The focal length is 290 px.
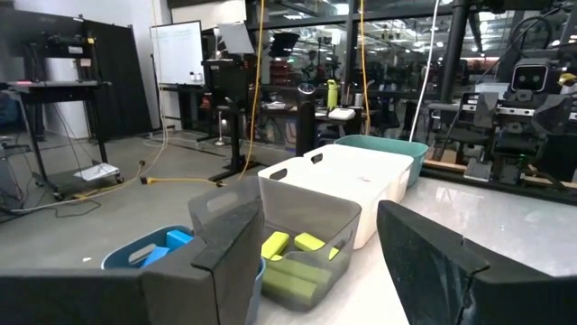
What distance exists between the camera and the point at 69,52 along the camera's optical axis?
254.0 centimetres

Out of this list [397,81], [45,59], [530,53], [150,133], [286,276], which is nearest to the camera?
[286,276]

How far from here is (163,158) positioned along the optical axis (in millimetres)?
3712

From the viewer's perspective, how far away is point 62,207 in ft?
7.906

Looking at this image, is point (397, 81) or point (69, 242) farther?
point (397, 81)

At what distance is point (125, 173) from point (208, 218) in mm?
3266

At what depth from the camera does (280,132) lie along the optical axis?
402.9 cm

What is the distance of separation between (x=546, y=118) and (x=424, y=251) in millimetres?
530

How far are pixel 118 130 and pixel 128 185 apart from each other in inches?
81.37

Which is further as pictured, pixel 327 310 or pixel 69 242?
pixel 69 242

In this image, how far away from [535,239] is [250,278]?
0.541m

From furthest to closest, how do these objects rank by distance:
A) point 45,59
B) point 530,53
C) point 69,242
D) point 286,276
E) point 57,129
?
point 57,129
point 45,59
point 69,242
point 530,53
point 286,276

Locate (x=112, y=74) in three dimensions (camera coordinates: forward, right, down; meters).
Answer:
(4.295, -2.655, -1.350)

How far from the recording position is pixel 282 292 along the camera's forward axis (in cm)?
31.3

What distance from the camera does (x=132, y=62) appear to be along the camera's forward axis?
4517 mm

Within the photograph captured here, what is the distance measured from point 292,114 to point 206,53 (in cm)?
277.0

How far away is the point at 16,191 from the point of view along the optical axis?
8.002ft

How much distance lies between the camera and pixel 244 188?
0.460m

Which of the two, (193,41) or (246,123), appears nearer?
(246,123)

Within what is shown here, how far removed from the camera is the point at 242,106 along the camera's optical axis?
8.415 ft

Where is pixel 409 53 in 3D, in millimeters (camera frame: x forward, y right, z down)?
(3320, 1356, -1278)

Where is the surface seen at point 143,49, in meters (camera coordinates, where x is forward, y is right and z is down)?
(4.658, -2.370, -1.869)

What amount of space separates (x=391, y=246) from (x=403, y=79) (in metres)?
3.698
